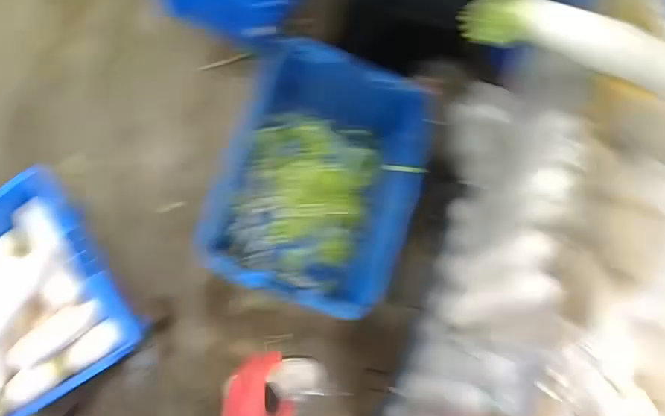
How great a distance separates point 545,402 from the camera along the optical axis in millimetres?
564

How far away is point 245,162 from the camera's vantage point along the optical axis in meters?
1.196

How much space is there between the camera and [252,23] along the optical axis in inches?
46.56

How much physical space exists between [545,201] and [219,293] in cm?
80.2

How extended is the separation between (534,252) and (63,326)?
3.070 feet

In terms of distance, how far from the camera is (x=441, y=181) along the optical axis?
1.155m

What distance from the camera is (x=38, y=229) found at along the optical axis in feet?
2.452

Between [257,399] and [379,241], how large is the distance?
0.675 meters

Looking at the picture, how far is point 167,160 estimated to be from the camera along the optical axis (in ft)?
3.958

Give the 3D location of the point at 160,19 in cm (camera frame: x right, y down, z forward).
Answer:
(-49.1, -60.8, 127.5)

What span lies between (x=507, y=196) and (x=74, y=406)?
4.054 feet

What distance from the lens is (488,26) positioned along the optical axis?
517mm

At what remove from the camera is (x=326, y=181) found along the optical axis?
1300mm

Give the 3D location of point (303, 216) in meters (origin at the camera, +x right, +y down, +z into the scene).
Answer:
(-0.079, 0.025, 1.268)

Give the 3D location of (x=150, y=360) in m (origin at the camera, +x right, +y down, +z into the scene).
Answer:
(-0.482, 0.406, 1.109)

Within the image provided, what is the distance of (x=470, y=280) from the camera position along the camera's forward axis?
96.8 centimetres
